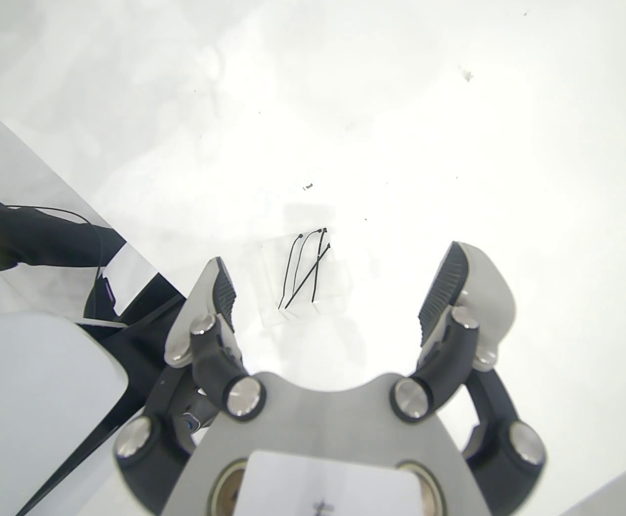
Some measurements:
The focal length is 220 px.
Input: i need the depth for point (336, 241)
In cm, please.
Output: about 25.3 centimetres
Input: i need the depth for point (281, 245)
In cm, please.
Output: about 26.3 centimetres
Input: i need the depth for point (492, 386)
In cm, please.
Output: about 6.9 centimetres
Input: i need the depth for point (275, 335)
In cm, please.
Output: about 28.0 centimetres
Input: i need the depth for point (578, 329)
In cm, please.
Output: about 23.2 centimetres
Input: i need the depth for point (125, 206)
In cm, please.
Output: about 28.1 centimetres
Input: Please tell me the depth of point (545, 101) as seen from the camera. In cm, please.
Output: about 19.9 centimetres
